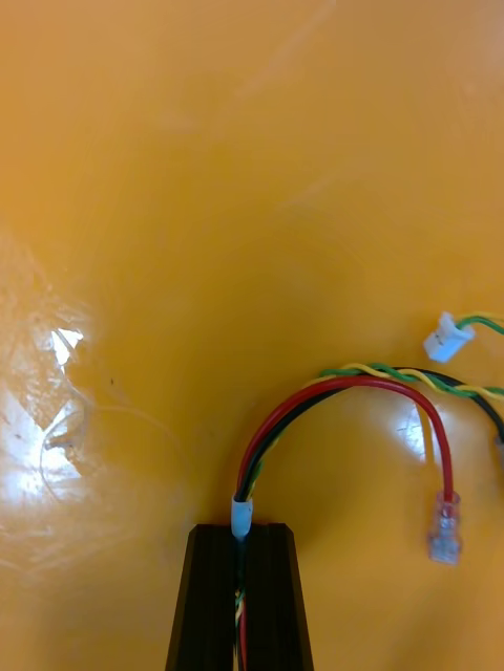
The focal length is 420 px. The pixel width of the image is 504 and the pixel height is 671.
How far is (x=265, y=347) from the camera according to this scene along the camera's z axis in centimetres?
8.3

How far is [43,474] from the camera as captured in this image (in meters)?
0.091

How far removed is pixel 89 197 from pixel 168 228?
0.014 meters

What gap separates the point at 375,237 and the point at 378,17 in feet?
0.111

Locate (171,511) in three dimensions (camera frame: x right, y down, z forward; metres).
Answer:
(-0.017, 0.042, 0.097)

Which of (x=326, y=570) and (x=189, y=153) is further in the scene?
(x=326, y=570)

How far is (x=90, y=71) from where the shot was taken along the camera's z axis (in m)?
0.064

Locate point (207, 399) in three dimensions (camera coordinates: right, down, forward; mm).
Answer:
(-7, 14, 87)

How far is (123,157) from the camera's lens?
69 millimetres

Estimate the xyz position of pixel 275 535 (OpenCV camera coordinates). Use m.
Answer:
(0.008, 0.047, 0.097)

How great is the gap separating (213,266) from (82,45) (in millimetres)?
39

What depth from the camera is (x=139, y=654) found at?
0.117 m

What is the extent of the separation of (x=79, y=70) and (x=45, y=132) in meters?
0.011

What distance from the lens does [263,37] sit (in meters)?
0.063

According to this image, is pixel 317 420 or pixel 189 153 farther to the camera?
pixel 317 420

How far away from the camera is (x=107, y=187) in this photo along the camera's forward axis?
70mm

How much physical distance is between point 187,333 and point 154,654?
0.100 m

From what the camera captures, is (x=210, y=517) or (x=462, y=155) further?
(x=210, y=517)

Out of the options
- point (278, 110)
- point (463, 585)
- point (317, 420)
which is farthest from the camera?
point (463, 585)

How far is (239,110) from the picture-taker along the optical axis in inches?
2.64

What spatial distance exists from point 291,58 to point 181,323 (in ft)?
0.159

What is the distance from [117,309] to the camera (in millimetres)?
78

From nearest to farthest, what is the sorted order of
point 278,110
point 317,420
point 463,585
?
point 278,110 → point 317,420 → point 463,585
